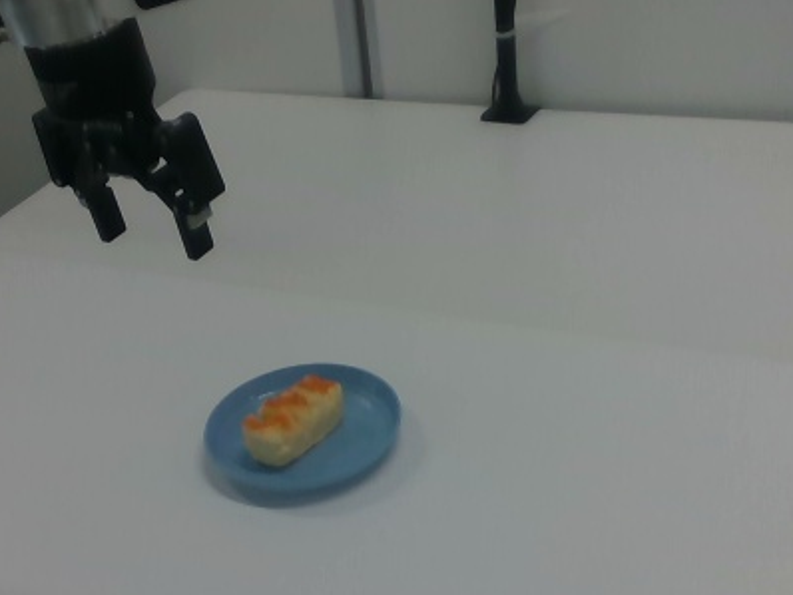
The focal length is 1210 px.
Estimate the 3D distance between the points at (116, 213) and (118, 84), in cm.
14.3
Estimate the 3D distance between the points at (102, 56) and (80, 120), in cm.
4.5
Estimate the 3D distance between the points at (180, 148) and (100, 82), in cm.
6.5
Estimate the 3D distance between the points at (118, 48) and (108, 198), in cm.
14.7
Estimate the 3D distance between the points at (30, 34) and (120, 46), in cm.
5.6
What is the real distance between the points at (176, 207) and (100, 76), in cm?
10.0
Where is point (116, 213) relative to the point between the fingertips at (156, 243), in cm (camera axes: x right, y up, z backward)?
-3.3, 2.4, -2.2
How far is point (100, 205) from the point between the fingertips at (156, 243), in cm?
5.2
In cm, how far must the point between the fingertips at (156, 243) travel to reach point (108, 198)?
5.3
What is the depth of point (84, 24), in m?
0.75
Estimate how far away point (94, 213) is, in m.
0.89
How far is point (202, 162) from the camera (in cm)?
80.0
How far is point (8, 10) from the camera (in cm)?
74.8
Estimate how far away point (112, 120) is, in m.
0.81
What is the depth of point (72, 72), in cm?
76.7
